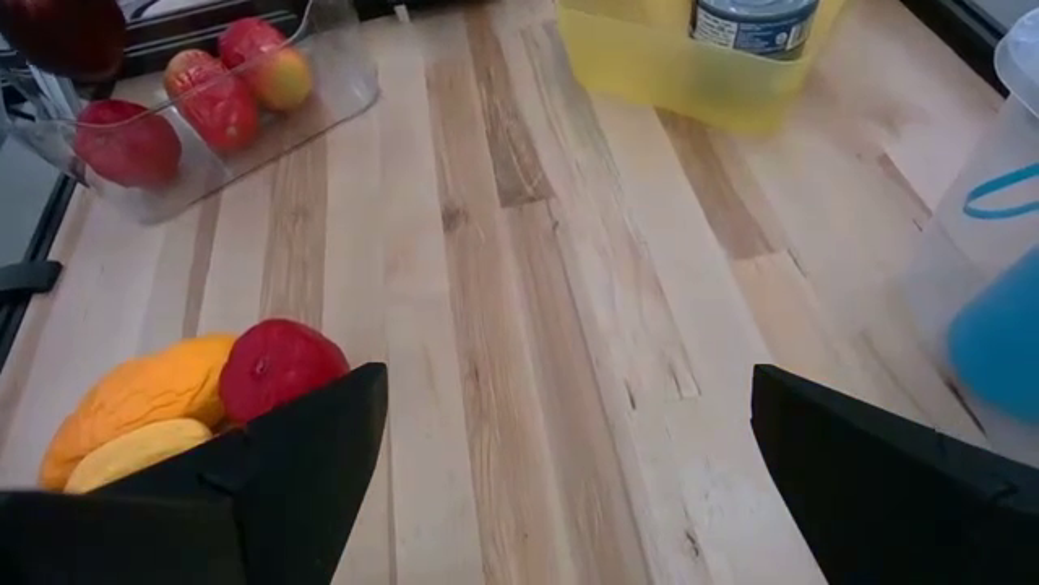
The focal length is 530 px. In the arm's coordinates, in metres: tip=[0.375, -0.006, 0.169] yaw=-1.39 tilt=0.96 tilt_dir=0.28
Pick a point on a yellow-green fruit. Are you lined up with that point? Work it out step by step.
Yellow-green fruit: at (168, 437)
Going straight down, the gripper lands at: (594, 536)
Gap right in the image ≈ -0.216 m
Gap up in the image ≈ 0.043 m
Image right, in the arm's axes = (cos(yaw), sin(yaw)) = (cos(-1.39), sin(-1.39)) = (0.180, -0.984)
Image up, in the arm's axes = (-sin(yaw), cos(yaw)) = (0.984, 0.180)
Move = gap right * image right + gap up * image up = -0.216 * (0.180, -0.984) + 0.043 * (0.984, 0.180) = (0.003, 0.220) m
Goal = tip + move = (0.375, -0.006) + (0.003, 0.220) = (0.378, 0.214) m
Distance to move = sqrt(0.003^2 + 0.220^2) = 0.220 m
Lined up (within 0.02 m)? 0.220 >= 0.02, so no
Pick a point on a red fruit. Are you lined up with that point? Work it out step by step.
Red fruit: at (286, 359)
Going straight down, the gripper lands at: (594, 536)
Gap right in the image ≈ -0.153 m
Gap up in the image ≈ 0.080 m
Image right, in the arm's axes = (cos(yaw), sin(yaw)) = (cos(-1.39), sin(-1.39)) = (0.180, -0.984)
Image up, in the arm's axes = (-sin(yaw), cos(yaw)) = (0.984, 0.180)
Move = gap right * image right + gap up * image up = -0.153 * (0.180, -0.984) + 0.080 * (0.984, 0.180) = (0.051, 0.165) m
Goal = tip + move = (0.375, -0.006) + (0.051, 0.165) = (0.426, 0.159) m
Distance to move = sqrt(0.051^2 + 0.165^2) = 0.173 m
Lined up (within 0.02 m)? 0.173 >= 0.02, so no
